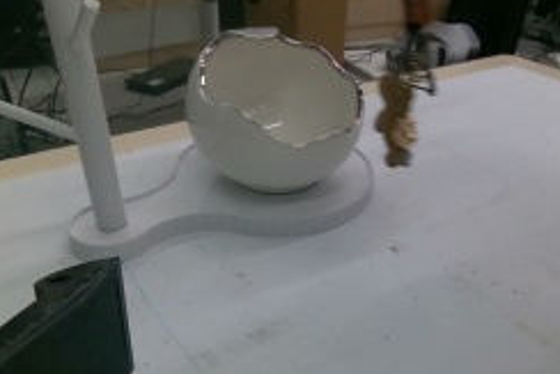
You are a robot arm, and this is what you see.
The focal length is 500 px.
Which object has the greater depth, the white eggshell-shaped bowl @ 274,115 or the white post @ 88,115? white eggshell-shaped bowl
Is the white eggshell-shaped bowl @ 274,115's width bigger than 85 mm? Yep.
